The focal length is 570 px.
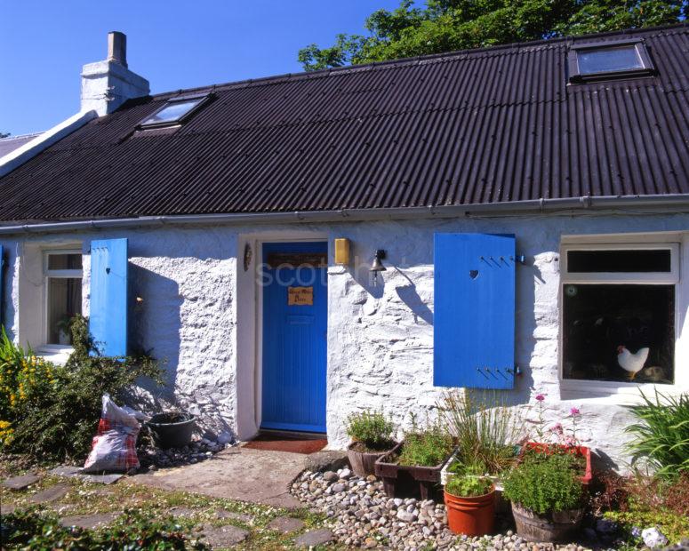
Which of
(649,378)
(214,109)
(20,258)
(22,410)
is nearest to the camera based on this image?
(649,378)

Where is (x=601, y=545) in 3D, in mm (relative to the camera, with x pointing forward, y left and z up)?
(4031, -1813, -1904)

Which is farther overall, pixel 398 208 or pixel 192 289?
pixel 192 289

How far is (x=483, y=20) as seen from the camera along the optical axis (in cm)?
1430

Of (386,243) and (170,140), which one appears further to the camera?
(170,140)

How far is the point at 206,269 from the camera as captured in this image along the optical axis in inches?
254

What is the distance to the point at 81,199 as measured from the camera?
744cm

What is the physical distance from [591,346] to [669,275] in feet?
3.05

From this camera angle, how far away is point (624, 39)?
8.03 metres

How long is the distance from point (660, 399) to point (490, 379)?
57.6 inches

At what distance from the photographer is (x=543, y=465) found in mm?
4145

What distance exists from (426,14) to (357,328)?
13.9m

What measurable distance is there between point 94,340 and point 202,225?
77.9 inches

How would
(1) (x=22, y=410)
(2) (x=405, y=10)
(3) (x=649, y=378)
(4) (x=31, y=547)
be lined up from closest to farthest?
(4) (x=31, y=547), (3) (x=649, y=378), (1) (x=22, y=410), (2) (x=405, y=10)

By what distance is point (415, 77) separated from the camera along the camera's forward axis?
8.52m

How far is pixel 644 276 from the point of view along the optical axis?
17.0ft

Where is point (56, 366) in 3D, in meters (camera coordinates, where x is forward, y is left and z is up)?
(7.05, 3.56, -1.12)

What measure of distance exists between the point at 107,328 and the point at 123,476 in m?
1.95

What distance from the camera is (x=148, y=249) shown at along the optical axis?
6770mm

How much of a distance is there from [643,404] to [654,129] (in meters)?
2.76

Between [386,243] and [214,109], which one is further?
[214,109]

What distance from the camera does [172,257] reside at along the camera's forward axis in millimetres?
6648

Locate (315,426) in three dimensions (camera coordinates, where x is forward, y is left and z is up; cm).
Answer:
(655, 34, -173)
